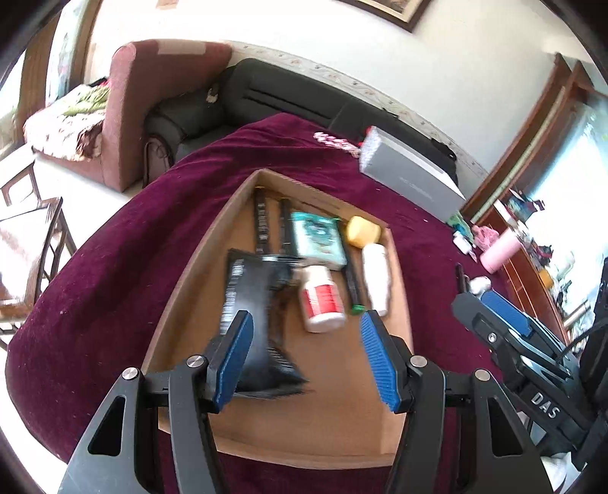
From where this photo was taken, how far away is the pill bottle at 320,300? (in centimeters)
18.7 cm or so.
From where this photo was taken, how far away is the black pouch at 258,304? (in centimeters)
15.5 cm or so.
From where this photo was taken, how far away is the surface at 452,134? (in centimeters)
134.9 cm or so.
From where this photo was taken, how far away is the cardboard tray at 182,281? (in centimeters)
14.4 cm or so.
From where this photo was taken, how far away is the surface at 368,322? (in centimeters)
10.2 cm or so.
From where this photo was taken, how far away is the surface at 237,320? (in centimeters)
10.3 cm or so.
